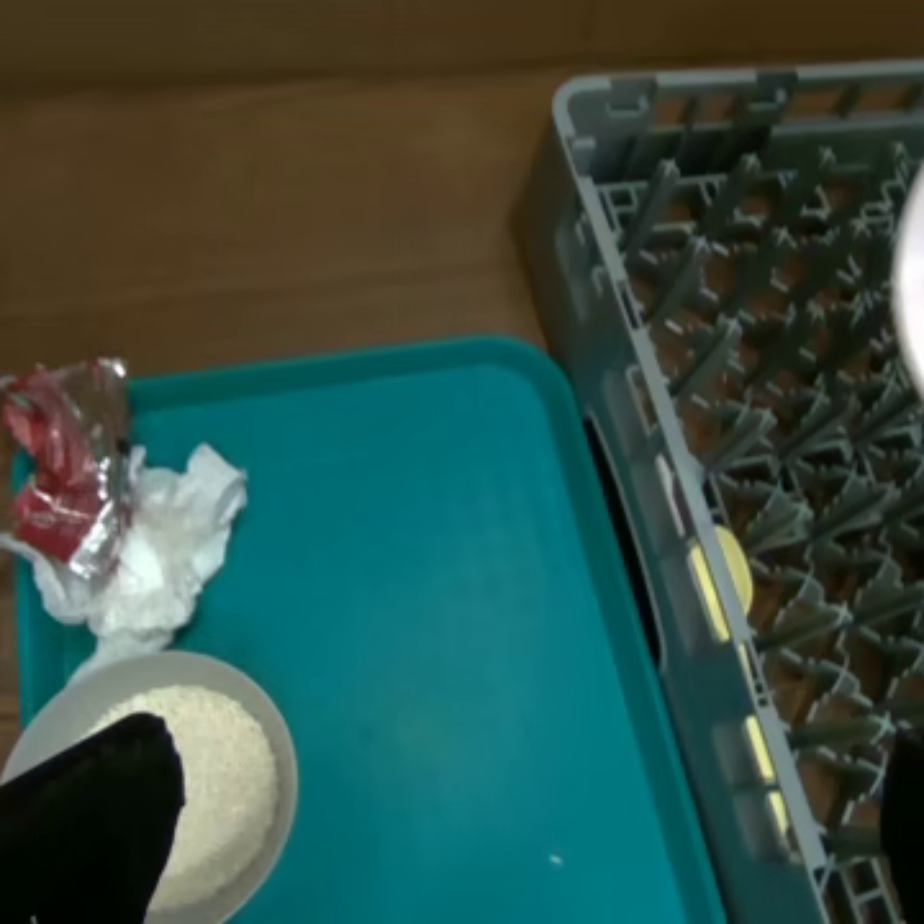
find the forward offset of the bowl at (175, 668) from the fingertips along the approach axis 22.9 cm forward.
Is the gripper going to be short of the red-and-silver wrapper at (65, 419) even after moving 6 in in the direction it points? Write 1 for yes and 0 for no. 1
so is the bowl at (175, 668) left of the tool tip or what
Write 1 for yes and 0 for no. 1
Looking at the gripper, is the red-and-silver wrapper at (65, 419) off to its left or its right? Pretty sure it's left.
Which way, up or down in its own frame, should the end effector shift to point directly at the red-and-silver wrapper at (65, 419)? Move down.
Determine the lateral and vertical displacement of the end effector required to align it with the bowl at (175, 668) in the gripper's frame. Go 16.4 cm left and 17.9 cm down.
